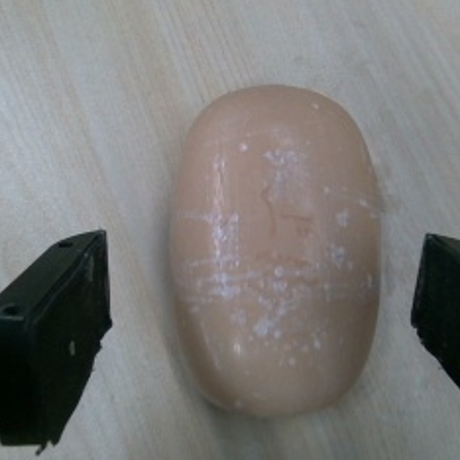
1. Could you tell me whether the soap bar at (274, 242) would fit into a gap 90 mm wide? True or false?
true
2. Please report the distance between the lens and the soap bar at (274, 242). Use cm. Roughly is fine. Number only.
11
